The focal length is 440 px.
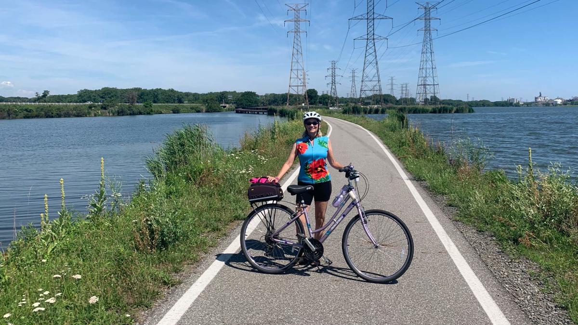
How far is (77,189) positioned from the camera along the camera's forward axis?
1589 cm

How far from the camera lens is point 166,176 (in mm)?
10688

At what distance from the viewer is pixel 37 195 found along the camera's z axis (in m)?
15.6

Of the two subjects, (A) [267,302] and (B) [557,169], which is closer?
(A) [267,302]

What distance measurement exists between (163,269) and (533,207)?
561 cm

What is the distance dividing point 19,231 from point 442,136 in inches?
1238

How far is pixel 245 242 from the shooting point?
5438 millimetres

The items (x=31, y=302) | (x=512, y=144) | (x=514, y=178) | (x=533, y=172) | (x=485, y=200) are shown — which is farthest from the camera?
(x=512, y=144)

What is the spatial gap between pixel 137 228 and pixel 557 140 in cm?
3416

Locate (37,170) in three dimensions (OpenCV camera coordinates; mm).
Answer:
(-12429, 405, 21797)

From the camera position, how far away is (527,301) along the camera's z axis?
426 cm

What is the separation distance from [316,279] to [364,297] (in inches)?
27.6

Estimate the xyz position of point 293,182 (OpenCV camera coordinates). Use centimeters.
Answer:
(10, 50, 1105)

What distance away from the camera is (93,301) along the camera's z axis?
388 cm

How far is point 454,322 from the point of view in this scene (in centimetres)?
381

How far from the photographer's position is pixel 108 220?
7238mm

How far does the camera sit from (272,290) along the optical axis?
4598mm

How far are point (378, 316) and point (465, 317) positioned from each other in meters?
0.77

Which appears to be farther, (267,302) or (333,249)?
(333,249)

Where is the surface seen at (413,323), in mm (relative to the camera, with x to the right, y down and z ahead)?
(1077, 1386, 3795)

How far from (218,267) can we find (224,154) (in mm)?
8484

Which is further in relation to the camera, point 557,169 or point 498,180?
point 498,180

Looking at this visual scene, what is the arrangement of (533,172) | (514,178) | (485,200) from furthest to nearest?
(514,178), (533,172), (485,200)
